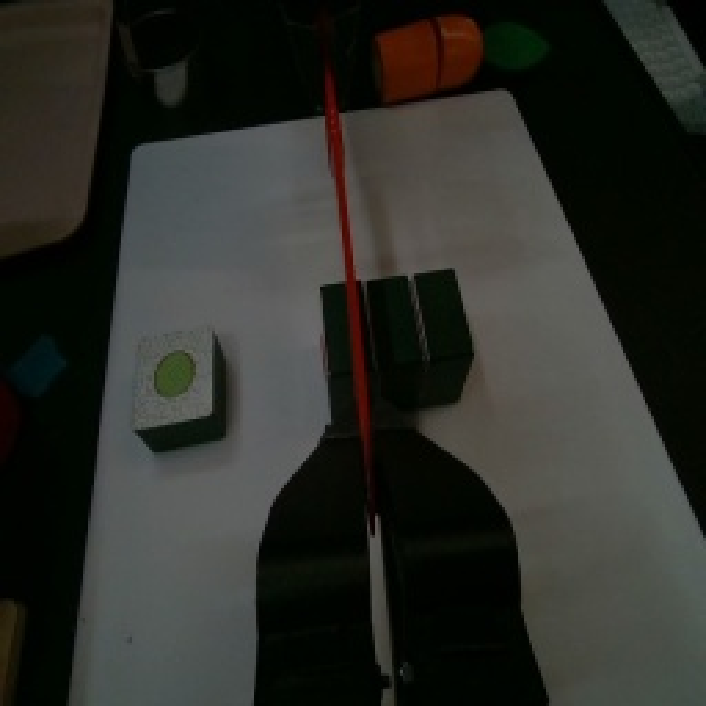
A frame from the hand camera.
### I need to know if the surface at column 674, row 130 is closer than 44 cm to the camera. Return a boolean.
true

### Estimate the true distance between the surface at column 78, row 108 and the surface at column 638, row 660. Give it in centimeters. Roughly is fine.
~43 cm

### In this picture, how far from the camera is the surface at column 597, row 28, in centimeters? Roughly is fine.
~35 cm

